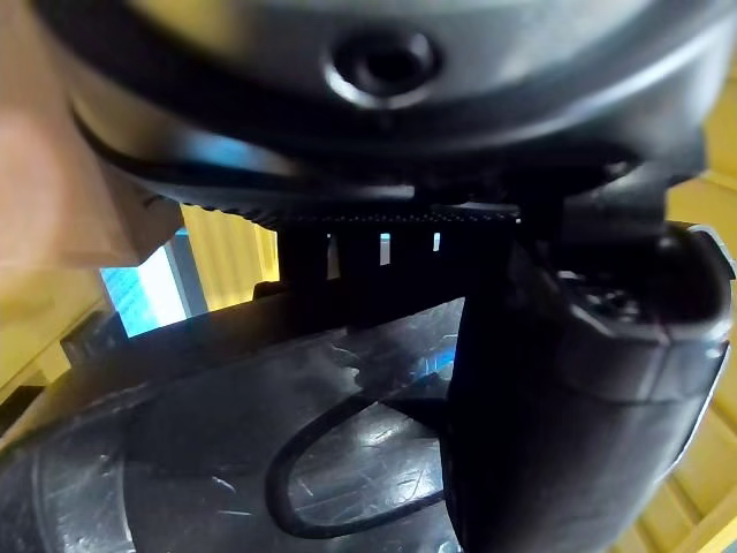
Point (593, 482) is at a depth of 57 mm.
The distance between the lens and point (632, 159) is 51 mm.
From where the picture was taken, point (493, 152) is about 47 mm away.
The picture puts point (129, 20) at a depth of 38 mm.
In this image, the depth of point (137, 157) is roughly 53 mm.
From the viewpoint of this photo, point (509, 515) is 67 mm away.
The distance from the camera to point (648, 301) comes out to 50 mm.
